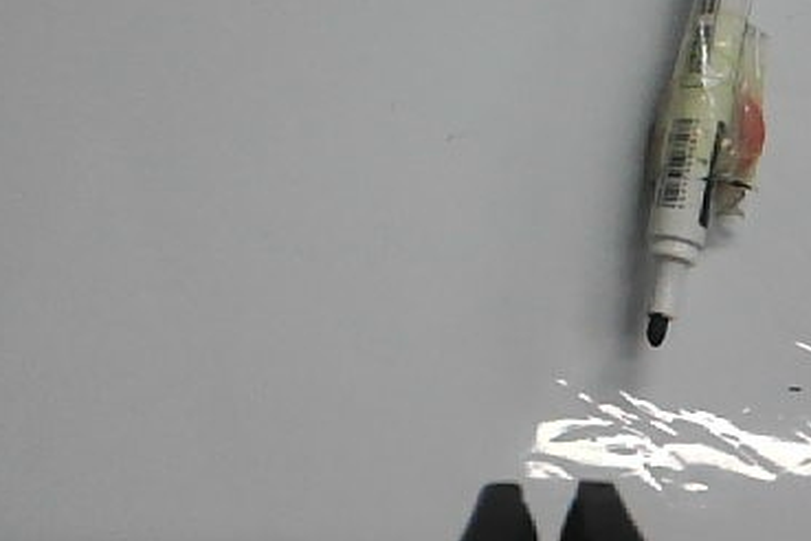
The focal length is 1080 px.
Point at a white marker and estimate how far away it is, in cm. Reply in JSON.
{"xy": [708, 78], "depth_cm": 27.7}
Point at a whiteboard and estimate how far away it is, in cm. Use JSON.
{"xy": [201, 210], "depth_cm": 28.0}
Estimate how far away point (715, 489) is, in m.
0.276
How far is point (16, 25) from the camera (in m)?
0.287
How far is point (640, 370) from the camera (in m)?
0.280
